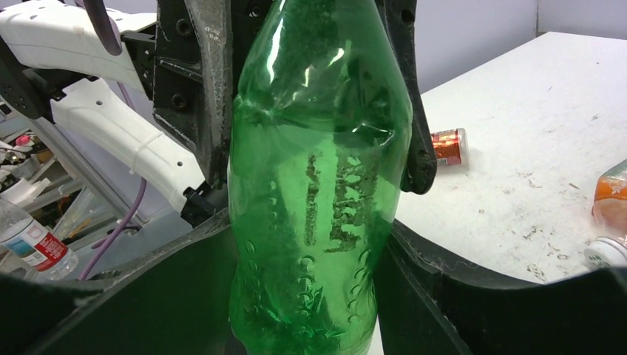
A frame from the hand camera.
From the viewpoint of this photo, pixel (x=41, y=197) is 109 centimeters away.
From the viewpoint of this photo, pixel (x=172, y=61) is 13 centimeters away.
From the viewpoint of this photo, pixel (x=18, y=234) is 60 centimeters away.
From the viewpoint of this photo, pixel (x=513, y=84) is 61 centimeters away.
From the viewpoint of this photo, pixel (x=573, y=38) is 66 centimeters away.
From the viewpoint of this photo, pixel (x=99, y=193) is 66 centimeters away.
